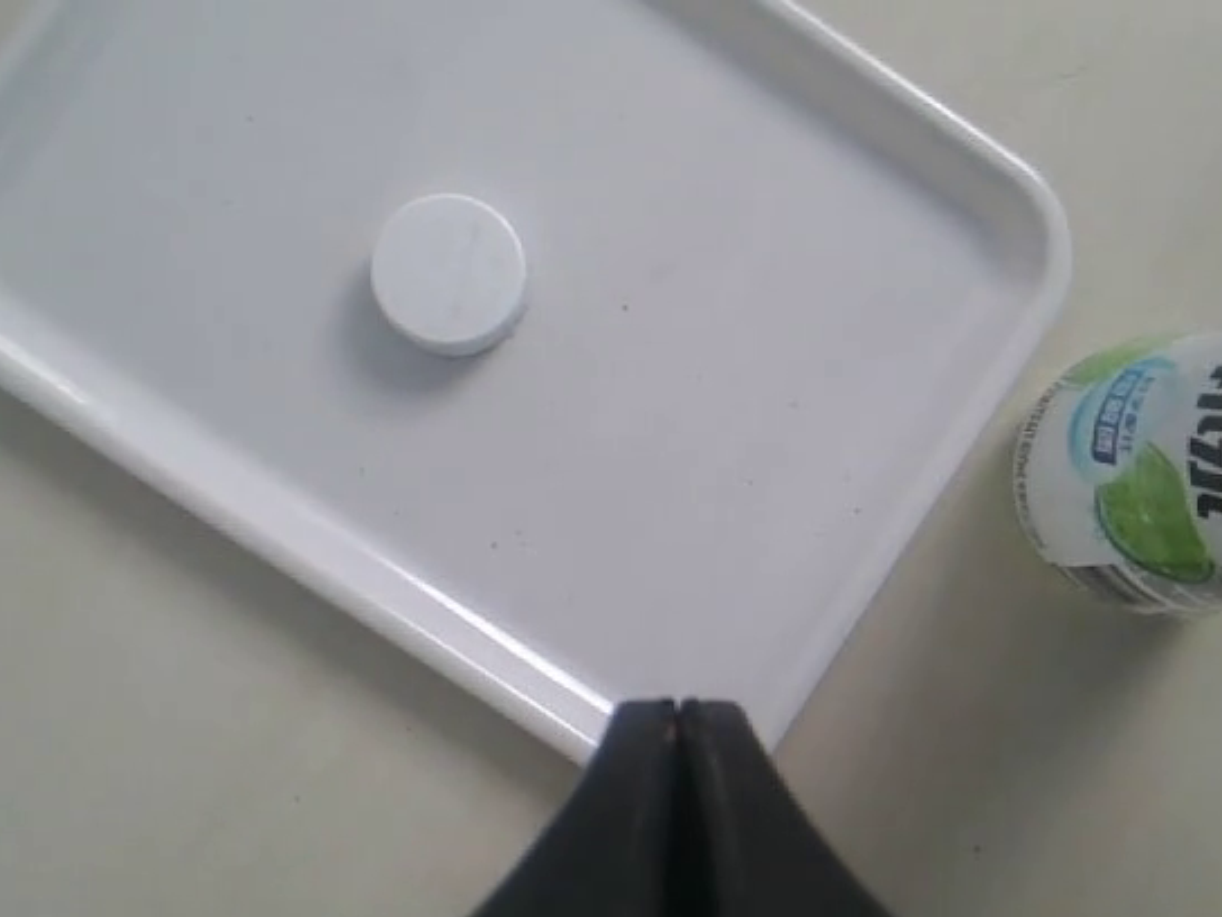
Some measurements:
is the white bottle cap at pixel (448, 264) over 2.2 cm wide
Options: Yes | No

Yes

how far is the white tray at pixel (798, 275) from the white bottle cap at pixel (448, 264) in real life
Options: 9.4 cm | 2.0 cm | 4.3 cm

9.4 cm

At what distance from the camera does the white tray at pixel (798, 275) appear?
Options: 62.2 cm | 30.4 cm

30.4 cm

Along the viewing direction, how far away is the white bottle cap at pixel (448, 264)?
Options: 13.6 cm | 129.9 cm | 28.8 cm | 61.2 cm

28.8 cm

